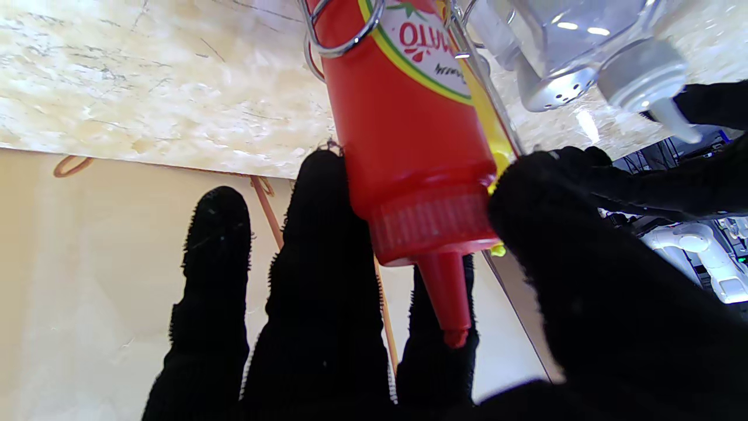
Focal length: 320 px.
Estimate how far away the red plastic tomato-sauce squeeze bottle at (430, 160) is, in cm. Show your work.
True span ≈ 4.1 cm
Opposite edges: (348, 181), (489, 147)
Span in pixels = √((489 − 348)² + (181 − 147)²) = 145 px
Distance from the camera = focal length × true span ÷ span in pixels = 320 × 4.1 ÷ 145 = 9.0 cm
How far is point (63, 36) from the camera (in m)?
0.170
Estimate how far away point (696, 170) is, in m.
0.194
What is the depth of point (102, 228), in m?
0.229
